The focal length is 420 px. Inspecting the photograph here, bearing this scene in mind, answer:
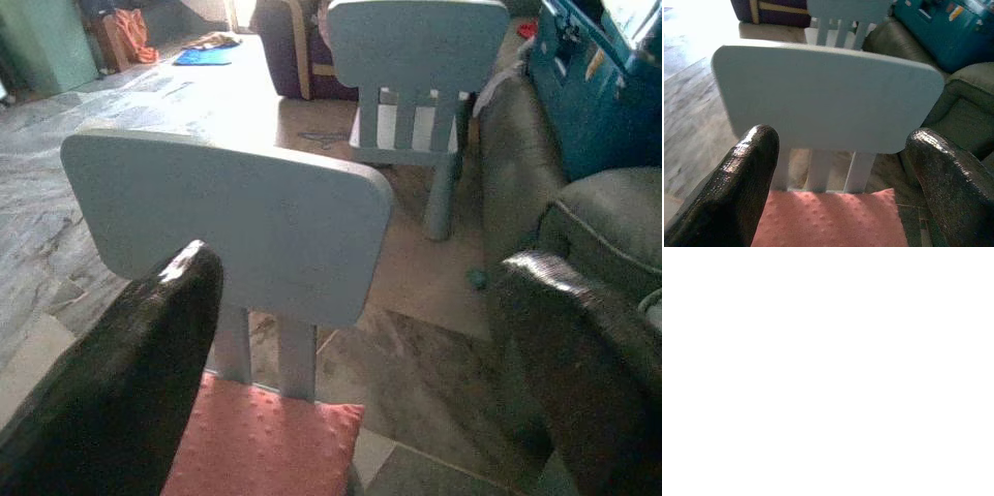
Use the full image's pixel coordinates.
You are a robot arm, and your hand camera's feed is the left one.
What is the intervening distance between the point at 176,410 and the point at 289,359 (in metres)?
0.470

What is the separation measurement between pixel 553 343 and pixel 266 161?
1.156 ft

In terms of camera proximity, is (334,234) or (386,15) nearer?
(334,234)

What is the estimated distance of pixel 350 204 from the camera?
0.397 meters

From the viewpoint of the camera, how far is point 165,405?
0.232 ft

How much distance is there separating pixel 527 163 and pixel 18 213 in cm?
159.8

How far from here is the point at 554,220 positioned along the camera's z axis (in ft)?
1.836

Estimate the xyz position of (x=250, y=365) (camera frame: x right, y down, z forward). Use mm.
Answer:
(-111, 171, 574)

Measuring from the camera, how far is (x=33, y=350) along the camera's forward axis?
3.373 ft

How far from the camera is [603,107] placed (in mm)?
580

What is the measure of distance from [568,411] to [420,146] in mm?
1092

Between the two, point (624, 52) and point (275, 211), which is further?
point (624, 52)

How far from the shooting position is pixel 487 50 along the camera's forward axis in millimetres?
897

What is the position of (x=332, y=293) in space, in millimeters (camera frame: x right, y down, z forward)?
(2, 56, 453)

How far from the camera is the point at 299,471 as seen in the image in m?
0.451

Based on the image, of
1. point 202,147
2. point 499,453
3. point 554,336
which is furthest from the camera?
point 499,453

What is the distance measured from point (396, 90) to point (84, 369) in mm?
1047

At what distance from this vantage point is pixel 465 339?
1.015m

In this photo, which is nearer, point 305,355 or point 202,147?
point 202,147

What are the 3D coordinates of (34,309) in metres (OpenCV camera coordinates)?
(-0.798, 0.186, 1.125)

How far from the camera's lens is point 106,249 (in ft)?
1.715

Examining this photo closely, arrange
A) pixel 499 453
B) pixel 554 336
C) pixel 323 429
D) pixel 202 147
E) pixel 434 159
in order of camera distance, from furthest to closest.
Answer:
pixel 434 159 → pixel 499 453 → pixel 323 429 → pixel 202 147 → pixel 554 336

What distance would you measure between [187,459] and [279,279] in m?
0.219
